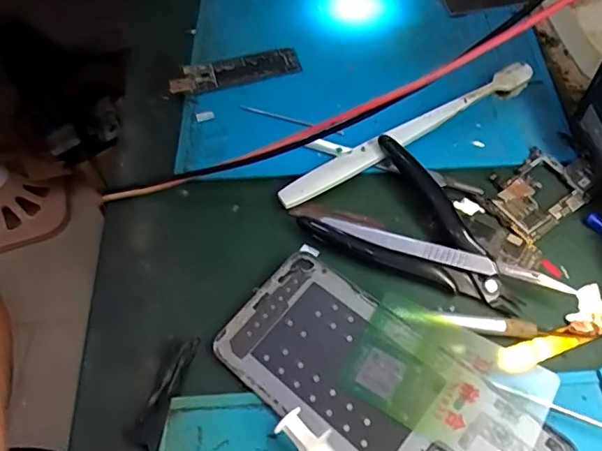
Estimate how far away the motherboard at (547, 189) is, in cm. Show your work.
Opposite edges: (582, 158), (518, 235)
Actual size across the line of sight ≈ 5.8 cm
Apparent size = √((582 - 518)² + (235 - 158)²) = 100 px
Focal length ≈ 510 px
Distance from the camera = focal length · actual size / apparent size = 510 · 5.8 / 100 = 29.6 cm
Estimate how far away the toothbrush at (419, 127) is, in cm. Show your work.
Opposite edges: (280, 202), (532, 69)
Actual size across the line of sight ≈ 17.6 cm
Apparent size = √((532 - 280)² + (202 - 69)²) = 285 px
Distance from the camera = focal length · actual size / apparent size = 510 · 17.6 / 285 = 31.5 cm
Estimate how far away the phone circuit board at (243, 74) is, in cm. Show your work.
Opposite edges: (168, 84), (298, 59)
Actual size across the line of sight ≈ 9.2 cm
Apparent size = √((298 - 168)² + (84 - 59)²) = 132 px
Distance from the camera = focal length · actual size / apparent size = 510 · 9.2 / 132 = 35.5 cm
